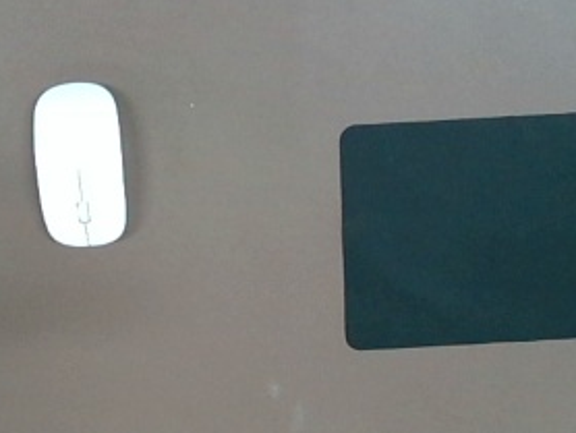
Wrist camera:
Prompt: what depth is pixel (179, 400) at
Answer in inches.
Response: 23.1 in

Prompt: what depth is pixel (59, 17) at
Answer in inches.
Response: 20.3 in

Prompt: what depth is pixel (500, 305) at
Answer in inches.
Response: 23.6 in

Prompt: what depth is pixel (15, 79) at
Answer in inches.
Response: 20.6 in

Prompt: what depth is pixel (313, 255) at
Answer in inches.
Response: 22.6 in

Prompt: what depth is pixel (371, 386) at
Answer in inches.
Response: 23.7 in

